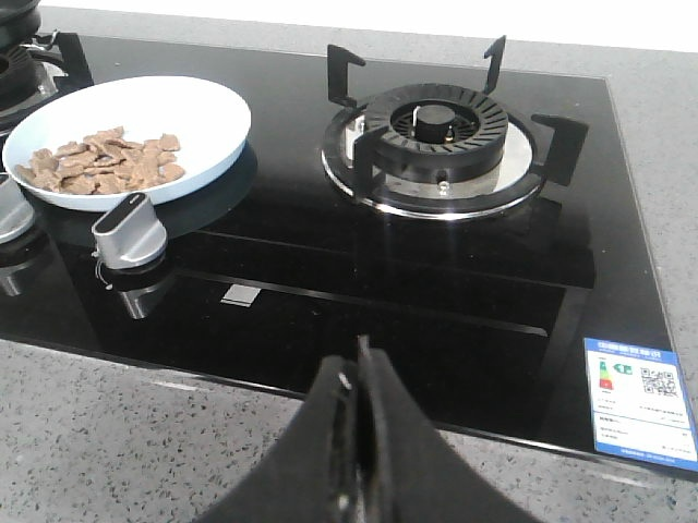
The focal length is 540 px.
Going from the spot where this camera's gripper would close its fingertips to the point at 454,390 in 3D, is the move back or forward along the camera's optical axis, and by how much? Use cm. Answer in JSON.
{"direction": "forward", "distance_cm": 15.5}

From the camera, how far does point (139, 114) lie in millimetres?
478

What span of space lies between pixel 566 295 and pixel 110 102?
0.41 meters

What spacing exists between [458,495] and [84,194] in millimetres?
377

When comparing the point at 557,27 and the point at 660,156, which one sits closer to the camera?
the point at 660,156

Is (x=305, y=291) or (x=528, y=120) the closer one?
(x=305, y=291)

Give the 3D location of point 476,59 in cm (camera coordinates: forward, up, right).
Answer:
(59.4, 20.8, 14.3)

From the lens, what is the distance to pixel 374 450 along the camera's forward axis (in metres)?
0.08

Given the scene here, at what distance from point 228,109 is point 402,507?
0.45 m

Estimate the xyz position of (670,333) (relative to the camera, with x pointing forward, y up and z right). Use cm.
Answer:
(29.6, -4.6, 17.7)

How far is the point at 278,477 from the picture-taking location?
7.1 cm

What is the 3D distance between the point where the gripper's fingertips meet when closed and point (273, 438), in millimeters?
160

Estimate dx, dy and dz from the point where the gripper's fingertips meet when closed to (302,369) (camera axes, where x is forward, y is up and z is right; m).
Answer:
(0.165, -0.031, -0.025)

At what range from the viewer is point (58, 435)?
26.2cm

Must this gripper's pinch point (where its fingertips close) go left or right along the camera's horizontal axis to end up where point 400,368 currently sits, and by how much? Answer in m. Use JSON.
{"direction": "right", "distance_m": 0.026}

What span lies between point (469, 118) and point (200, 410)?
297 millimetres

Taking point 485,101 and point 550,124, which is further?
point 485,101

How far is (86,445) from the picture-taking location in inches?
10.15

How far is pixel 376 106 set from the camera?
1.423ft

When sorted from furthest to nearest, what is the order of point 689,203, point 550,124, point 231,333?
point 689,203 > point 550,124 > point 231,333

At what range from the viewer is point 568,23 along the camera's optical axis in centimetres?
61.7

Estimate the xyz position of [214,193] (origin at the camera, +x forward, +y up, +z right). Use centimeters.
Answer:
(39.7, 4.1, -9.7)

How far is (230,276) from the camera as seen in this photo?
333 mm

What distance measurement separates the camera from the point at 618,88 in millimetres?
534

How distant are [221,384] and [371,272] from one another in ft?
0.36

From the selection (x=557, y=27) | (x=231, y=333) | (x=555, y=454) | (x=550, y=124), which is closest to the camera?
(x=555, y=454)

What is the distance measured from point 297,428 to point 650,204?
0.39 metres
